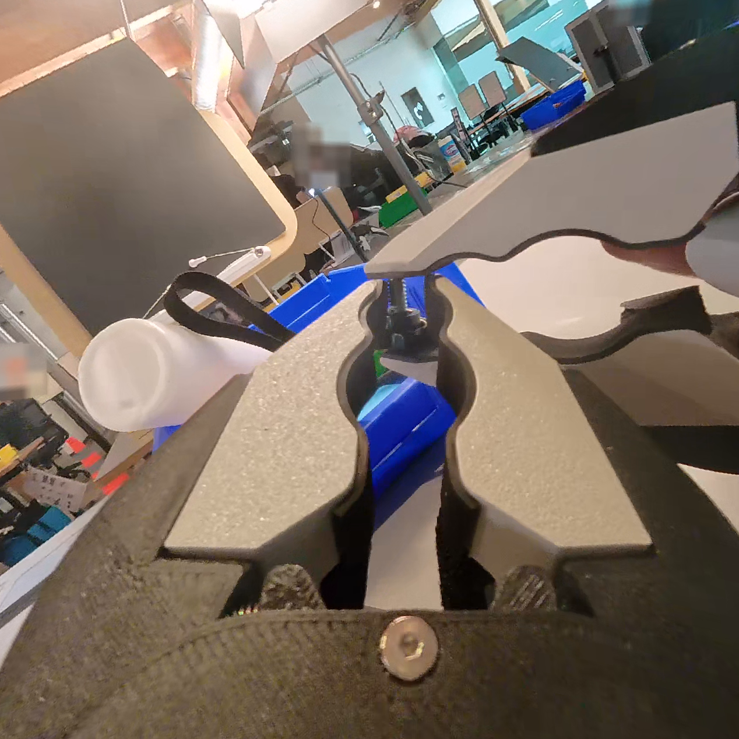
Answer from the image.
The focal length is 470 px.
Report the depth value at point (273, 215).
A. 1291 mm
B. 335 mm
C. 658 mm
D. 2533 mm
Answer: C.
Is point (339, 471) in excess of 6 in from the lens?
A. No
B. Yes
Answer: A.
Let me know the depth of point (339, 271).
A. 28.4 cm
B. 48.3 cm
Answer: B.
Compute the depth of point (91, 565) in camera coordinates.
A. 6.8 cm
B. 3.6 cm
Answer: A.
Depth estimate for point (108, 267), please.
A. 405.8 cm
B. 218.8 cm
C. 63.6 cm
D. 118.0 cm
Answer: C.
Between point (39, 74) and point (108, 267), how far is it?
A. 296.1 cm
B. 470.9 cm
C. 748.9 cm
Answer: B.
